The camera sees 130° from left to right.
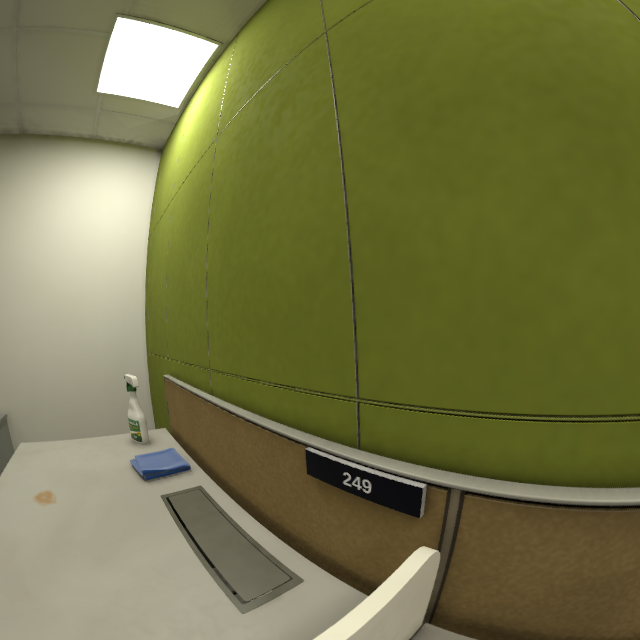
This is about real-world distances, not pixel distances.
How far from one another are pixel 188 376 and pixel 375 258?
0.825 meters

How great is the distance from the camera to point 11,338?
0.960 metres

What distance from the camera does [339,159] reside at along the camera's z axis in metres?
0.392

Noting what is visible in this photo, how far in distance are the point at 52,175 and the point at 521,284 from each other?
2.362m

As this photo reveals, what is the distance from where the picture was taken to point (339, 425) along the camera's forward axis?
40.0 centimetres

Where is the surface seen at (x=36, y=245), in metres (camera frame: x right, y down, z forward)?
(-1.766, -0.464, 1.083)

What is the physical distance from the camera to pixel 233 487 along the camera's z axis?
0.636 meters

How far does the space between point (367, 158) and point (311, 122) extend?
7.16 inches

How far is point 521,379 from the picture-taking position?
0.224 meters

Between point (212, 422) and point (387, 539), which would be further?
point (212, 422)

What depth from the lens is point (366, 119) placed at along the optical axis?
1.147 ft

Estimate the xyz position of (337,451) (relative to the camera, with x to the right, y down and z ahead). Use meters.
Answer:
(0.024, 0.184, 0.367)

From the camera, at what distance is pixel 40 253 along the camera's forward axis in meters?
1.108

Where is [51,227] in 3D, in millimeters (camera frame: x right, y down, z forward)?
(-1707, -588, 1151)

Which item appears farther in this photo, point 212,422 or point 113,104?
point 113,104

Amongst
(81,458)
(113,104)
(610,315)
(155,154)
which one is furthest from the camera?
(155,154)

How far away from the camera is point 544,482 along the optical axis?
0.191m

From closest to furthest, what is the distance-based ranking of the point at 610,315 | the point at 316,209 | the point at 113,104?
1. the point at 610,315
2. the point at 316,209
3. the point at 113,104

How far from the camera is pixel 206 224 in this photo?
2.566ft

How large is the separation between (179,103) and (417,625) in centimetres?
225.0

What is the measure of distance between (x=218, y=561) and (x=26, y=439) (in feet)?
5.750

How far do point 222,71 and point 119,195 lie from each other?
1.165 metres

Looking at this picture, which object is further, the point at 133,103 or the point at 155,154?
the point at 155,154
